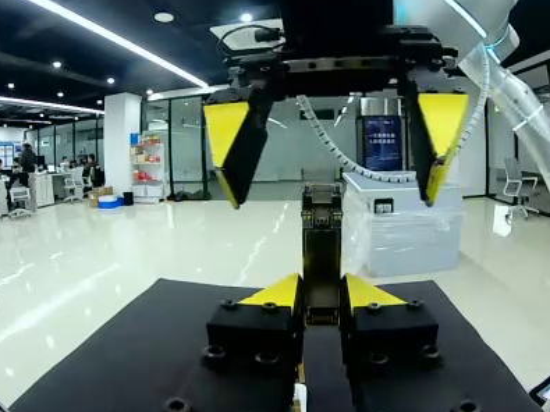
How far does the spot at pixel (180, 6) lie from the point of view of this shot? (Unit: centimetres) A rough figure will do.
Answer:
262 cm
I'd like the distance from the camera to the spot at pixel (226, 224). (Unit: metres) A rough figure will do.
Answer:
4.32 m
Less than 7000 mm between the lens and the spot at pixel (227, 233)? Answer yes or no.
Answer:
yes
